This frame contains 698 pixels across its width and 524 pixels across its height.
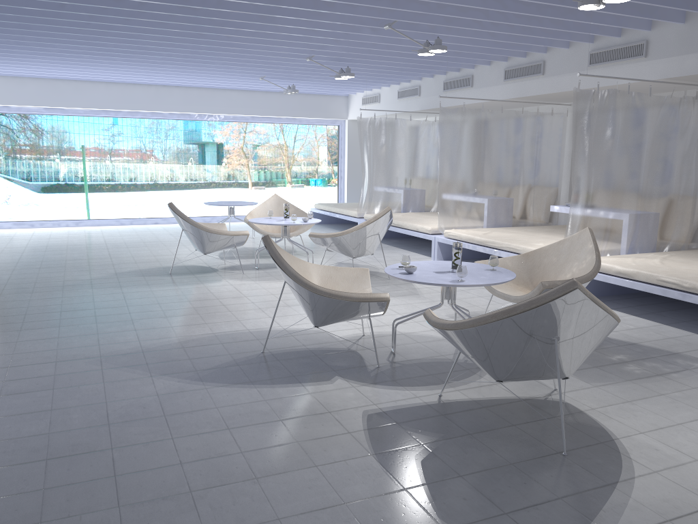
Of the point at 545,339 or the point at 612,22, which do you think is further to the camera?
the point at 612,22

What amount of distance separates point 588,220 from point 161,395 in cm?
409

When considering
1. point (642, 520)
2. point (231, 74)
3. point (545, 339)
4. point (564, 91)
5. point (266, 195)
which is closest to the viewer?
point (642, 520)

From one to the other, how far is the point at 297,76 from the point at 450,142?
322 cm

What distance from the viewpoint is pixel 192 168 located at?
12740 millimetres

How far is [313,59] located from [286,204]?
2.08m

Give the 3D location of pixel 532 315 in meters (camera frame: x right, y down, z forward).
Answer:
(0.77, 0.23, 2.55)

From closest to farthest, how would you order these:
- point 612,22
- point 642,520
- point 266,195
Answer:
point 642,520, point 612,22, point 266,195

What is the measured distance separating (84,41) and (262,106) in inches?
185

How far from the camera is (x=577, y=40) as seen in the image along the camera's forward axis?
622 cm

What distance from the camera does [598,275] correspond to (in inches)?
201

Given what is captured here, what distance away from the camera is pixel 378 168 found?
31.0 feet

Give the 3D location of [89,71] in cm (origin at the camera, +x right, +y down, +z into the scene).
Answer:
(-391, -288, 912)

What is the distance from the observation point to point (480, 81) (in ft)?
26.5

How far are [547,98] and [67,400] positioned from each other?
6.50 meters

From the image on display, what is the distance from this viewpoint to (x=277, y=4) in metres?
4.93

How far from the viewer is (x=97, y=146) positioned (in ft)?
39.1

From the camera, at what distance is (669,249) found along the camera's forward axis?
600 centimetres

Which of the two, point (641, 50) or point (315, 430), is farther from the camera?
point (641, 50)

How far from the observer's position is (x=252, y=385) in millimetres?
3308

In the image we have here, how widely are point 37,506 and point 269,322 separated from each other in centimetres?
253

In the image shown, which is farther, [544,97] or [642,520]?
[544,97]

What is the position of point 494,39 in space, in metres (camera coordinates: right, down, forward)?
(1.50, -2.29, 6.23)
